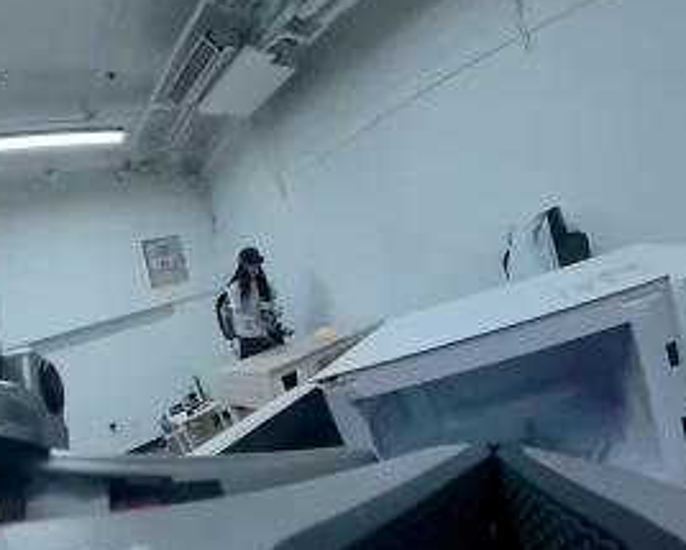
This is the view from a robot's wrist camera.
<question>Kindly provide the distance between the microwave at <577, 364> and point <487, 16>. No need to be exact. Reply in plain English.</question>
<answer>2.3 metres</answer>
<question>What's the z-distance of point <152, 165> from the camera? No need to be exact. Reply in plain English.</question>
<answer>About 5.0 metres.</answer>
<question>Tell me the distance between point <392, 234> and point <620, 88>. No need to be exact. Reply in plain English.</question>
<answer>My estimate is 1.8 metres.</answer>
